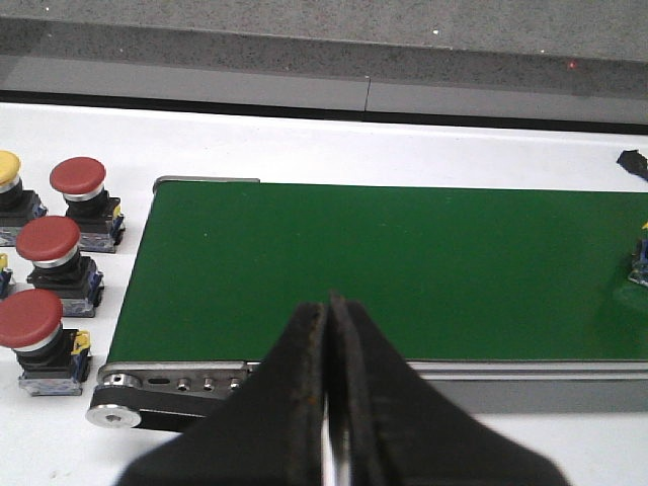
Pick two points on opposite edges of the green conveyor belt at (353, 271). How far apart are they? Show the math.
Physical span ≈ 33.0 cm
Edges: (134, 271), (628, 271)
Span in pixels = 628 - 134 = 494 px
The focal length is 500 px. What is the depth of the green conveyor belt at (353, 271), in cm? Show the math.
Distance = focal length · physical span / span in pixels = 500 · 33.0 / 494 = 33.4 cm
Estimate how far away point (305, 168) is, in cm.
50.0
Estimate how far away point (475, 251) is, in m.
0.348
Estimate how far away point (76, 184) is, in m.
0.354
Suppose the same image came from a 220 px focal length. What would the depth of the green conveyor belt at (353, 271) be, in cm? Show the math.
Distance = focal length · physical span / span in pixels = 220 · 33.0 / 494 = 14.7 cm
